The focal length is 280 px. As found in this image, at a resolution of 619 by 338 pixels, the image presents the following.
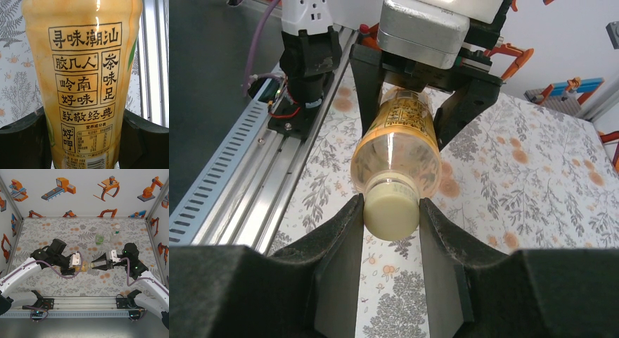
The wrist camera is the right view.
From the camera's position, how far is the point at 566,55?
72.7 cm

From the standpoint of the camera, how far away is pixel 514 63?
2.499 feet

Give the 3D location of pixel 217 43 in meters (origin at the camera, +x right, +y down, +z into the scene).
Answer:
(-0.369, -0.259, 0.570)

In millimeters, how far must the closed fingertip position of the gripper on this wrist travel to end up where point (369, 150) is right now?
38

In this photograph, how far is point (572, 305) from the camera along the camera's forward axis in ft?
0.101

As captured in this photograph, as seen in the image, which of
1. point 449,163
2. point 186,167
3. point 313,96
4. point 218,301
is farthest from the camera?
point 449,163

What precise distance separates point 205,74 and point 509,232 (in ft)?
2.059

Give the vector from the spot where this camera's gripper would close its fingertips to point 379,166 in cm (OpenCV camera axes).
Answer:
(-0.8, -2.0, 1.5)

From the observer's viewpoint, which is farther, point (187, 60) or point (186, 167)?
point (187, 60)

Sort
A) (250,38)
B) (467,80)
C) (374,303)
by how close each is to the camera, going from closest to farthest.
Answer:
(467,80), (374,303), (250,38)

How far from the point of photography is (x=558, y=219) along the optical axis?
1.772ft

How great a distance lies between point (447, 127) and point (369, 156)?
0.292 ft

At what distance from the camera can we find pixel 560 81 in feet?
2.583

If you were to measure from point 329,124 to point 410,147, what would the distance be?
388 mm

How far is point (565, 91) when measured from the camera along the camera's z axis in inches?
31.89

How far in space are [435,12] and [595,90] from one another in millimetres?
886

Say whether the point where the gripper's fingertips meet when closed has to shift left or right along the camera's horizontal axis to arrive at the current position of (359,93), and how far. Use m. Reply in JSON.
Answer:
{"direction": "left", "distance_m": 0.026}

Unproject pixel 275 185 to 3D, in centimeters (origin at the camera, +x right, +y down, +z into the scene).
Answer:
(-18.4, 2.7, 42.2)

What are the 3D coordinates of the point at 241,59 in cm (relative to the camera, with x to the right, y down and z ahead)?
(-31.6, -22.2, 56.1)

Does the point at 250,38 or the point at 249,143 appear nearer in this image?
the point at 249,143

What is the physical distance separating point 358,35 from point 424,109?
0.624 meters

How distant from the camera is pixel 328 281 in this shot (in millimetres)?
64

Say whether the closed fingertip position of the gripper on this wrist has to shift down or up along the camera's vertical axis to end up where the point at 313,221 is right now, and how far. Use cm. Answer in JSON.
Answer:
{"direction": "down", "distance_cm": 5.9}

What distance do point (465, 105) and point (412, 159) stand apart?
0.069 metres

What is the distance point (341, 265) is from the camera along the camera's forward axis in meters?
0.080

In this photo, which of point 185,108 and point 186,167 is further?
point 185,108

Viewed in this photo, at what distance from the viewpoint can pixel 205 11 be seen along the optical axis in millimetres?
616
